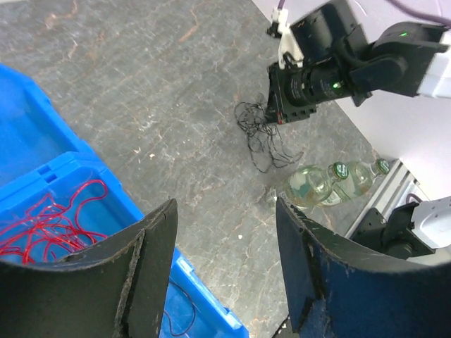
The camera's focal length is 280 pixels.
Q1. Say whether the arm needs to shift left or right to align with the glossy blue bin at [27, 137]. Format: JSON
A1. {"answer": "left"}

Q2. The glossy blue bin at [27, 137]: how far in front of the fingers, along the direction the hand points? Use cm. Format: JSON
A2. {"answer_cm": 20.9}

